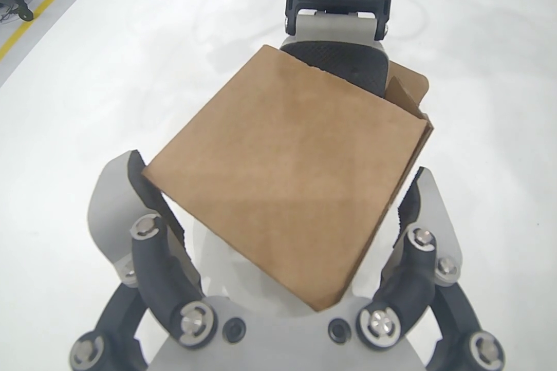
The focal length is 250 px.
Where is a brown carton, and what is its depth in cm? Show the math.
Pixel: (284, 170)
Opposite edges: (214, 96), (379, 222)
Span in pixels = sqrt((379 - 214)^2 + (222 - 96)^2) = 208 px
Physical span: about 8.4 cm
Distance from the camera = focal length * physical span / span in pixels = 250 * 8.4 / 208 = 10.1 cm
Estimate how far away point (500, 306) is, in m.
0.135
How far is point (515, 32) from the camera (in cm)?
23.2
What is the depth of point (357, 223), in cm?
8.8
